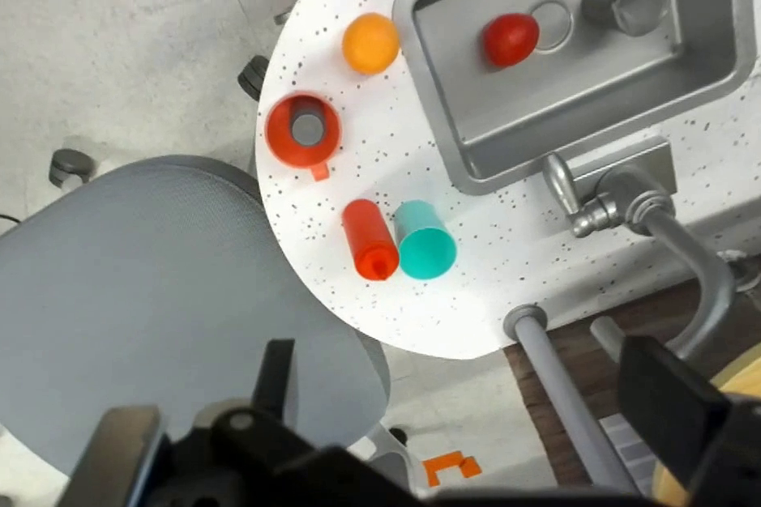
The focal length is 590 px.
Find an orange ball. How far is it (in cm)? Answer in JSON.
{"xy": [370, 43], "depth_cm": 41.6}
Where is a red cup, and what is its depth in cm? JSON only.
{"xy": [285, 133], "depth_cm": 43.6}
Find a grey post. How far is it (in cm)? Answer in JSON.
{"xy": [562, 389], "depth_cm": 48.6}
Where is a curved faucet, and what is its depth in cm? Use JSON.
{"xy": [704, 270], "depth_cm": 39.0}
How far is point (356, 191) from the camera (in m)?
0.506
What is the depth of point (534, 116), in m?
0.543
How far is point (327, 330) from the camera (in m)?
0.695
